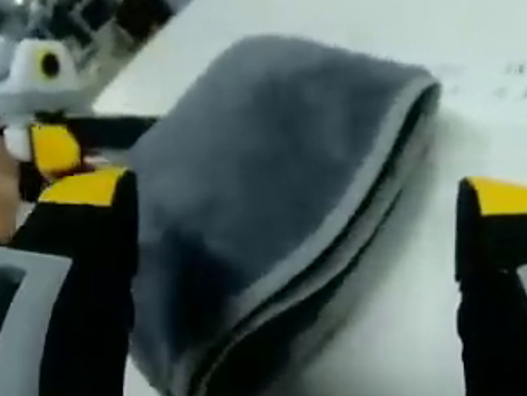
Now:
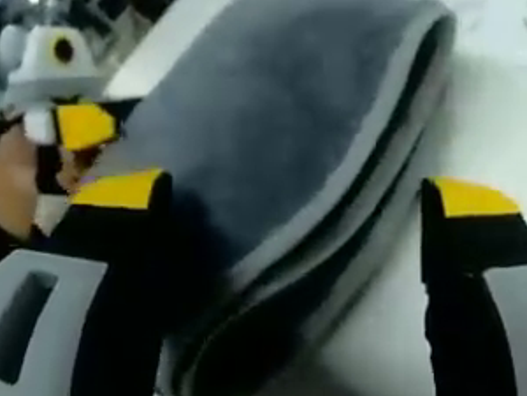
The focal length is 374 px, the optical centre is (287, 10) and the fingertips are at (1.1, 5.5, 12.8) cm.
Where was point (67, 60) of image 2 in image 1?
[53, 75]
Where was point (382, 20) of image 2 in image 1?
[374, 82]
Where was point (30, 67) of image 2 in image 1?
[18, 80]
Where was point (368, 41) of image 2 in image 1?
[361, 100]
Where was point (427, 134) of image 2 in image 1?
[409, 185]
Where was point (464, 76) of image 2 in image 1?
[444, 134]
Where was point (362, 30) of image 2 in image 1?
[355, 89]
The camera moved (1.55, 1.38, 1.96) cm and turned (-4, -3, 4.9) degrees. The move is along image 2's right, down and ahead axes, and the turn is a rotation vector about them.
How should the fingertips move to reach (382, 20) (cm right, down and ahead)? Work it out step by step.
In image 1: (374, 82)
Lens distortion: too large to triangulate
Depth by eye ≈ 14.0 cm
Right of the camera = (x - centre x) × depth / focal length = (382 - 287) × 14.0 / 374 = 3.6 cm
Down from the camera = (y - centre y) × depth / focal length = (20 - 10) × 14.0 / 374 = 0.4 cm
Offset = (right, down, depth) - fingertips = (3.6, 0.4, 14.0) - (1.1, 5.5, 12.8) = (2.5, -5.1, 1.2) cm
Between the fingers? no
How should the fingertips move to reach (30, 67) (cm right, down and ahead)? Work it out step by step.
In image 1: (18, 80)
Lens distortion: too large to triangulate
Depth by eye ≈ 25.3 cm
Right of the camera ≈ -21.3 cm
Down from the camera ≈ 4.8 cm
Offset = (right, down, depth) - fingertips = (-21.3, 4.8, 25.3) - (1.1, 5.5, 12.8) = (-22.4, -0.7, 12.5) cm
Between the fingers? no
